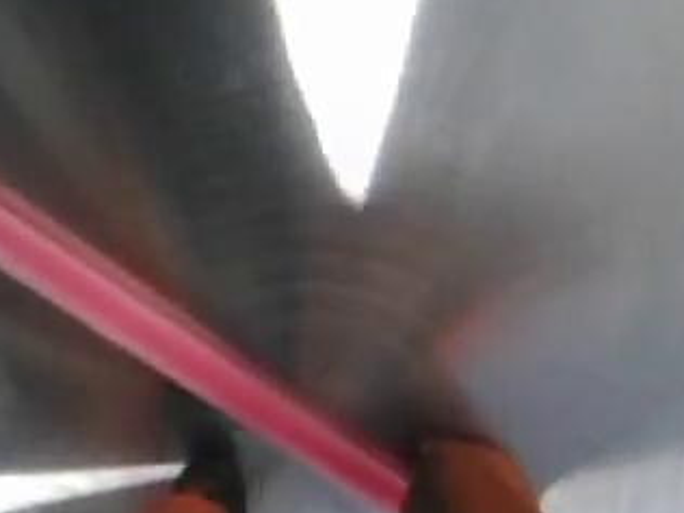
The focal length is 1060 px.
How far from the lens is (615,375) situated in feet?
0.374

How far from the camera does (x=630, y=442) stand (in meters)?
0.118

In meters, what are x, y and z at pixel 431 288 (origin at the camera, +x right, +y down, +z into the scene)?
(0.009, 0.003, 0.106)

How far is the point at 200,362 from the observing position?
0.104m

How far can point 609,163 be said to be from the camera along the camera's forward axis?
10.4 centimetres

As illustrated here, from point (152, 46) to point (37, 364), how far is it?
1.31 inches

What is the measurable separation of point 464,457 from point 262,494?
22 millimetres

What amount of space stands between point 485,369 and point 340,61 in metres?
0.035

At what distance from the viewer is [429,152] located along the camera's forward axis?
0.101 m

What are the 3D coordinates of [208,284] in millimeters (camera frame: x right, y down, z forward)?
(-13, 3, 104)

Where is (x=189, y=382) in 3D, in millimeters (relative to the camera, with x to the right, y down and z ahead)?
(-15, 12, 105)

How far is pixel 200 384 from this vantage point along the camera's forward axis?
4.13 inches

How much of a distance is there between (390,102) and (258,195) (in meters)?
0.016

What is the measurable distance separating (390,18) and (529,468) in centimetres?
5.1

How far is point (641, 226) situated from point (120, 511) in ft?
0.200

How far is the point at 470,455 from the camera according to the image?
11.4 centimetres

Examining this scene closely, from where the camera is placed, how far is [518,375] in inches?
4.38

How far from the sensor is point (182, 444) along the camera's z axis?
109 millimetres
